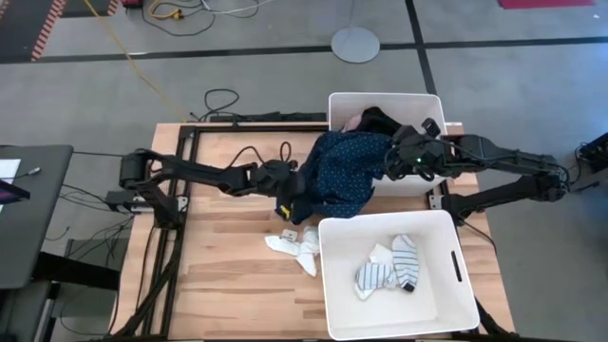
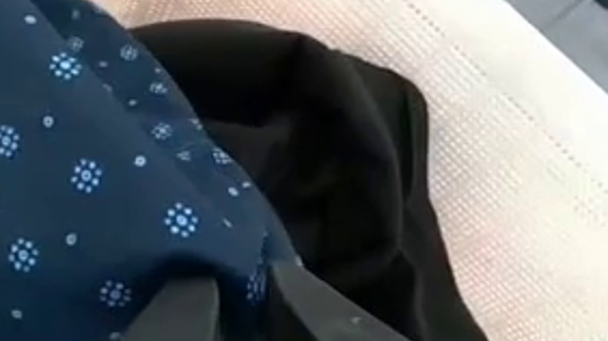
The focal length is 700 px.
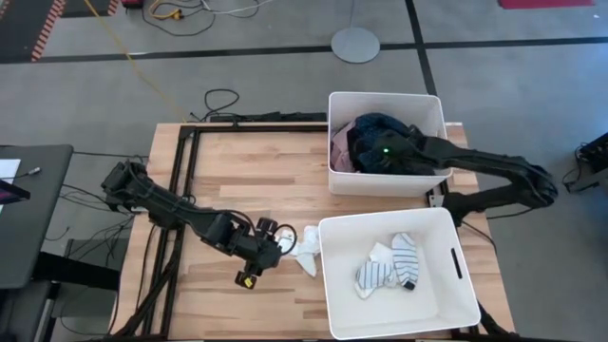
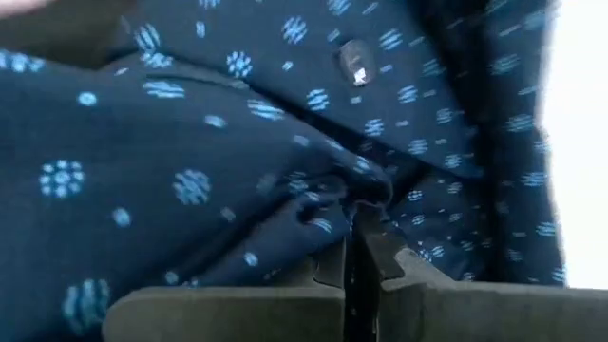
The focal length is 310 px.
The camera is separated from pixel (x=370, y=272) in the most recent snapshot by 7 cm.
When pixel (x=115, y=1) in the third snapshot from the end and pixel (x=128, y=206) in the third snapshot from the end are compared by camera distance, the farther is pixel (x=115, y=1) in the third snapshot from the end.
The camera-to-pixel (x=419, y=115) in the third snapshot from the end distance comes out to 32 cm.
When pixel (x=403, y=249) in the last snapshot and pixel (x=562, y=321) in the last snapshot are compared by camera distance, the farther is pixel (x=403, y=249) in the last snapshot.
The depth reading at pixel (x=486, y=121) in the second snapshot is 33 cm.
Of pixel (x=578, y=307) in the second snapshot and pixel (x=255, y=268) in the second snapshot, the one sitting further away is pixel (x=578, y=307) in the second snapshot.
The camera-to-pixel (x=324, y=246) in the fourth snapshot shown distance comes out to 8 cm.
